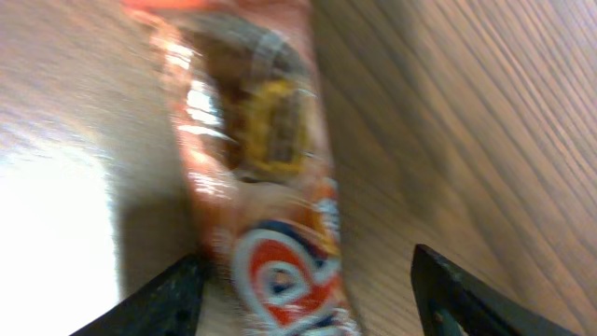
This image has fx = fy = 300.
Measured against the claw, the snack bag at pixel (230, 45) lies left.
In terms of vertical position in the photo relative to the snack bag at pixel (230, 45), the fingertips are further down.
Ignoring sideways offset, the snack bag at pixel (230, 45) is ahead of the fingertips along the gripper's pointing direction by 0.009 m.
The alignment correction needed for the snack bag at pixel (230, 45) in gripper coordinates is 0.016 m left and 0.067 m up.
